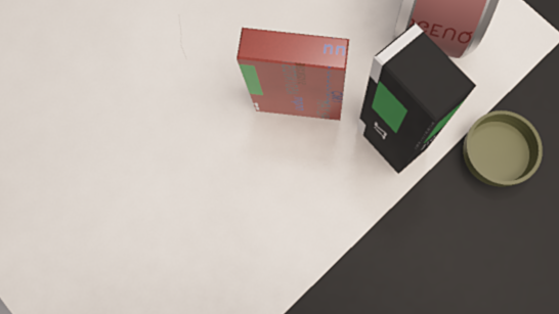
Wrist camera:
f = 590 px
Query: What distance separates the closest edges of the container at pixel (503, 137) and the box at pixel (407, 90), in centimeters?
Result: 1.5 centimeters
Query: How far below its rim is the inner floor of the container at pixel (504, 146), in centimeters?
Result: 1.0 centimeters
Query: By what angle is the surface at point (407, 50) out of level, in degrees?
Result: 0°
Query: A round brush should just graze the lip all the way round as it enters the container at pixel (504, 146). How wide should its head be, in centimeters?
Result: 3.0 centimeters
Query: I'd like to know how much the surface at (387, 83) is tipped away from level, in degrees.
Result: 90°
